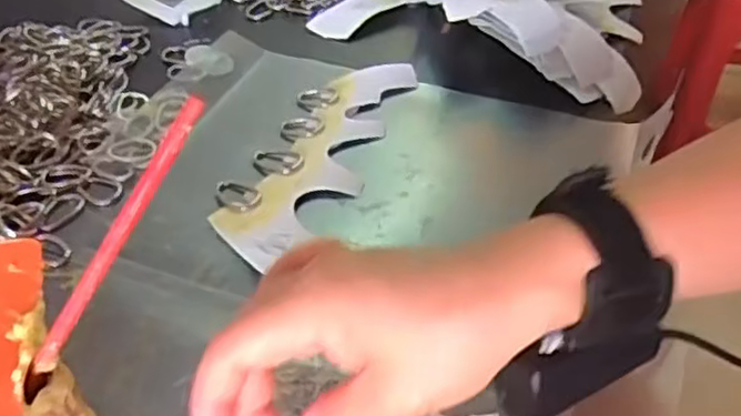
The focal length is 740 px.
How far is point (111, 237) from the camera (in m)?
0.24
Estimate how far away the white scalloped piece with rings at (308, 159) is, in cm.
45.5
